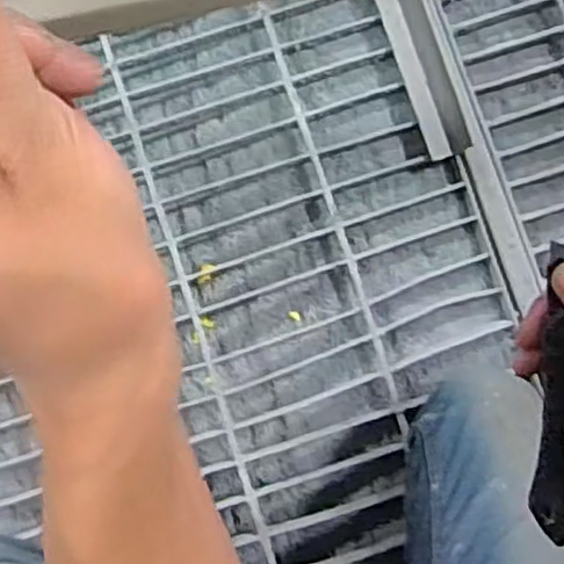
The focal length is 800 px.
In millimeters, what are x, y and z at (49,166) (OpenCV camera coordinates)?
(-47, -23, 161)

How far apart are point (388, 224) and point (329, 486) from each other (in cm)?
31.4

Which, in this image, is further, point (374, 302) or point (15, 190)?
point (374, 302)

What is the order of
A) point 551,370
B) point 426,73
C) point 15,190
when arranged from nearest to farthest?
1. point 15,190
2. point 551,370
3. point 426,73

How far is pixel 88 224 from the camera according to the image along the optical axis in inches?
6.68

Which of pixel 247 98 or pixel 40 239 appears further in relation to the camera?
pixel 247 98

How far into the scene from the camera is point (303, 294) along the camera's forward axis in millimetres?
953

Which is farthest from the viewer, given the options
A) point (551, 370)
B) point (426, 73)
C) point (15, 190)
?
point (426, 73)

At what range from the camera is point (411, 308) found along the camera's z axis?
3.033 ft

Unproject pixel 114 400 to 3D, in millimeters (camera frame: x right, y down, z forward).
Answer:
(-42, 30, 201)

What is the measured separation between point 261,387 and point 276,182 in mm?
244

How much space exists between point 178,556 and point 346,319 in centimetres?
70.2

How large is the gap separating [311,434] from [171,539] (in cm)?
70.8

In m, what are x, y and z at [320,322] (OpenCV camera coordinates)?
(0.046, 0.047, 0.947)

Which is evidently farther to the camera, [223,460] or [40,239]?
[223,460]

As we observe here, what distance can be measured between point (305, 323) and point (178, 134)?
11.07 inches

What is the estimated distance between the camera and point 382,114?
93.7 centimetres

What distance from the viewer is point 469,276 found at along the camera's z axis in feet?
3.010

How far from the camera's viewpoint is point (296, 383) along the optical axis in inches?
37.44

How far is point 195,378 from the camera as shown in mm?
979

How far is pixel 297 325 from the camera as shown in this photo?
95.2 centimetres

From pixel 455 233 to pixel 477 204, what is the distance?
41 mm

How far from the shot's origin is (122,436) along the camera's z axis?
0.680 feet
